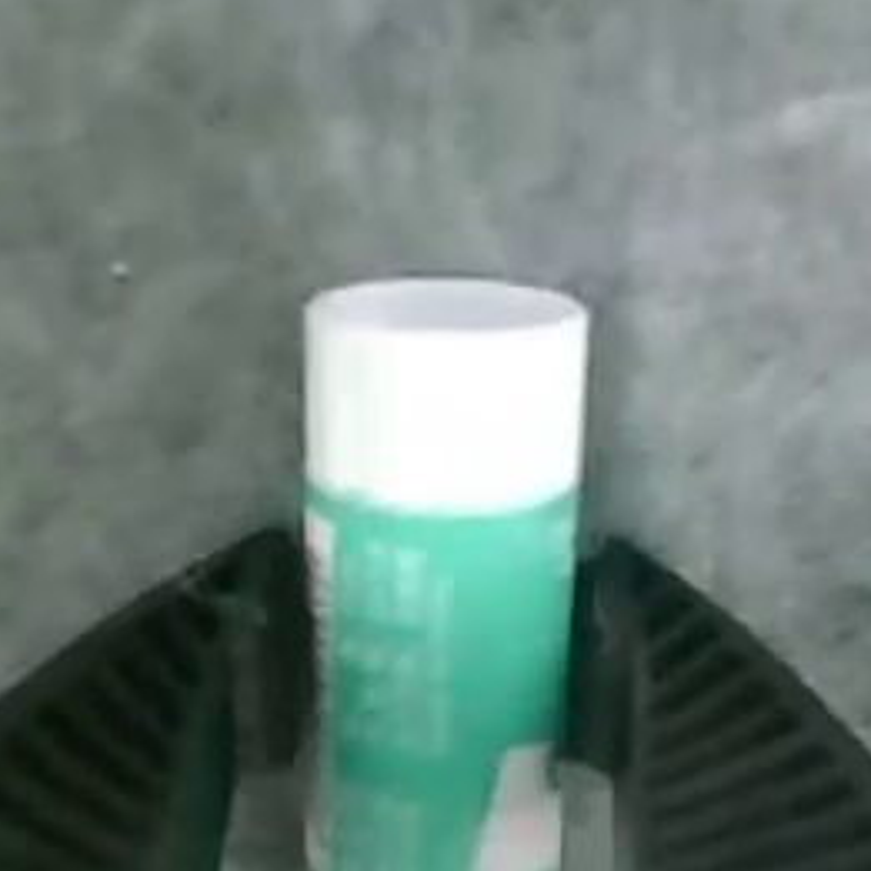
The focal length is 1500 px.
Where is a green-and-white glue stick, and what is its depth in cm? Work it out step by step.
Position in the image: (442, 492)
Opposite edges: (322, 709), (562, 713)
Size in the image = √((562 − 322)² + (713 − 709)²) = 240 px
Physical size ≈ 1.9 cm
Depth = focal length × physical size / size in the image = 1500 × 1.9 / 240 = 11.9 cm
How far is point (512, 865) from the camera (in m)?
0.122
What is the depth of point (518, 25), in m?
0.108
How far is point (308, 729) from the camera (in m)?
0.125
